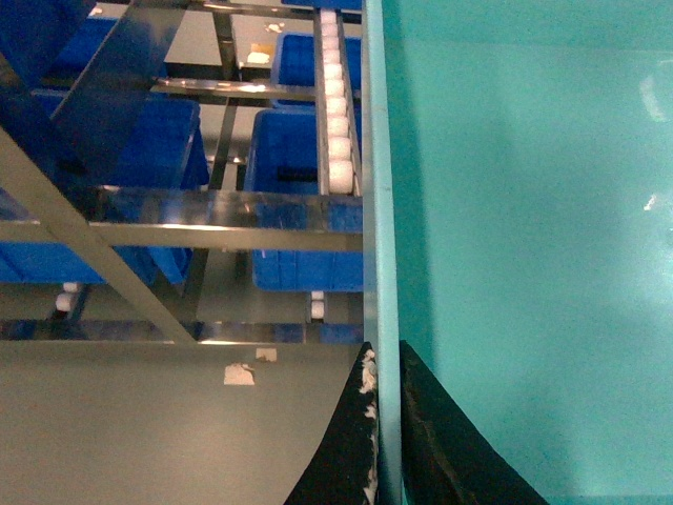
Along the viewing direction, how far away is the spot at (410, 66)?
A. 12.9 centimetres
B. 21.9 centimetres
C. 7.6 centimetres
B
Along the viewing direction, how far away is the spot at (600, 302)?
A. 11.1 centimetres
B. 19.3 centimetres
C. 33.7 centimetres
B
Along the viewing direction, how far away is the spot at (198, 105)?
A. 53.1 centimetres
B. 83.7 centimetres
B
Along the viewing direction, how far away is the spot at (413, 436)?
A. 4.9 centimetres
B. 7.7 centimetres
B
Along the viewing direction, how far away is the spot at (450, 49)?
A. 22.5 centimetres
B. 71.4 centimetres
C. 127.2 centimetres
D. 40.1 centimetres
A
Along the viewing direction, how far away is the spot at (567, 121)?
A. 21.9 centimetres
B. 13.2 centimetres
A
